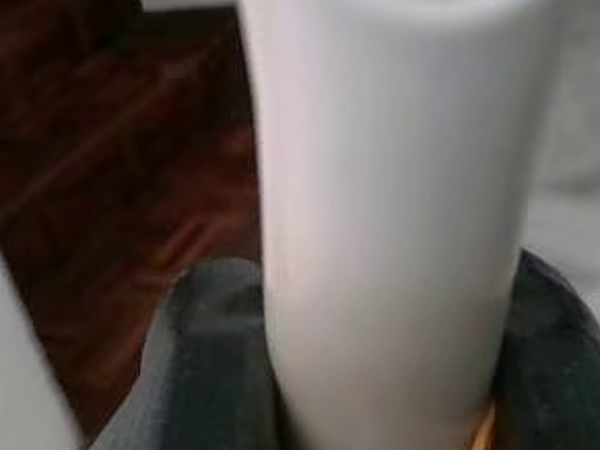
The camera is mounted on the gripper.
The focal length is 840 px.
What's the camera's distance to the point at x=64, y=418?
(1) 74.1 in (2) 37.8 in
2
Please give distance of the point at x=479, y=294 from the point at x=448, y=407.
0.4 in
In the actual world, the point at x=417, y=318 is how far from the point at x=277, y=372?
0.6 in
i need the depth for the point at x=448, y=407
(1) 1.3 in (2) 2.7 in
2
Roughly how far is the point at x=332, y=368 from the point at x=64, y=418 in the actual scene?
(1) 37.7 in (2) 22.6 in (3) 62.9 in (4) 13.6 in
1
